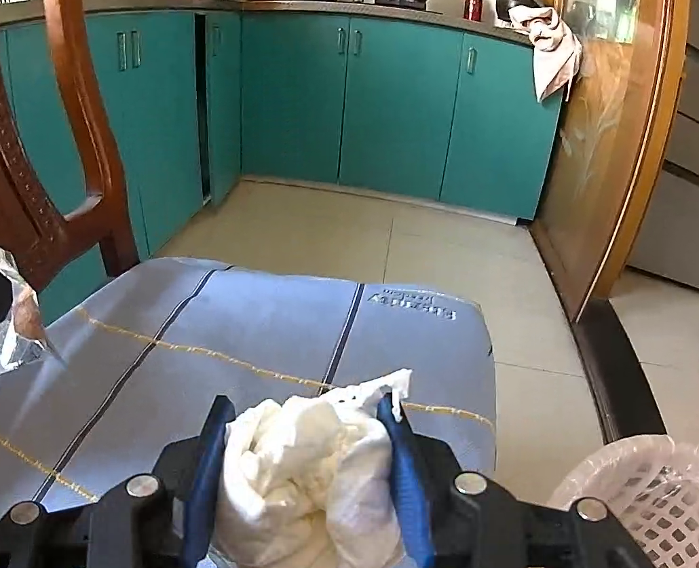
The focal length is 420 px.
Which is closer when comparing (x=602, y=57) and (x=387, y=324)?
(x=387, y=324)

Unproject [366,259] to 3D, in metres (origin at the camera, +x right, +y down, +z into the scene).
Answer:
(0.053, -0.077, 1.319)

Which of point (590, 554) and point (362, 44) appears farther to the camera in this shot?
point (362, 44)

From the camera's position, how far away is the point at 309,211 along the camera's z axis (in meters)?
1.544

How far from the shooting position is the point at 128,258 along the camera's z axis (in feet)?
1.398

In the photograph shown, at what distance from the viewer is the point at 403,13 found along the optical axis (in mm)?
1264

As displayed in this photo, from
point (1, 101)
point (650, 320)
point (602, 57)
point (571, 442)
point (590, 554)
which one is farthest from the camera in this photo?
point (650, 320)

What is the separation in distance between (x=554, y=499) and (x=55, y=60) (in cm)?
53.8

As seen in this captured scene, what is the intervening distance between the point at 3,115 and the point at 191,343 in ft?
0.866

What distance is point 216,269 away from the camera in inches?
17.63

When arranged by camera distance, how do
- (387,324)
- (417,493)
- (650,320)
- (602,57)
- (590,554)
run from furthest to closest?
1. (650,320)
2. (602,57)
3. (387,324)
4. (417,493)
5. (590,554)

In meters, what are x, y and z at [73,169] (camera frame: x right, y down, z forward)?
(-0.570, -0.248, 0.715)

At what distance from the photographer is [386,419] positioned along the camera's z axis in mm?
101

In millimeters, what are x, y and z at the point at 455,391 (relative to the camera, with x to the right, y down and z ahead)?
(87, 86, 326)

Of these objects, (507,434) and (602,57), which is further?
(602,57)

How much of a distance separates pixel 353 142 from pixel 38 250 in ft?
4.649

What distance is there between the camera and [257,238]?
1.359 metres

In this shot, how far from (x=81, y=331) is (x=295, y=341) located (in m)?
0.209

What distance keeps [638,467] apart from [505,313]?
0.974 meters

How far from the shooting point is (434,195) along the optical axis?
1.649 meters

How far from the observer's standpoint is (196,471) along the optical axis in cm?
7.7

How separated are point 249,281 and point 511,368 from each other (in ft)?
2.555

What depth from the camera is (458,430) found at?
29.2 cm
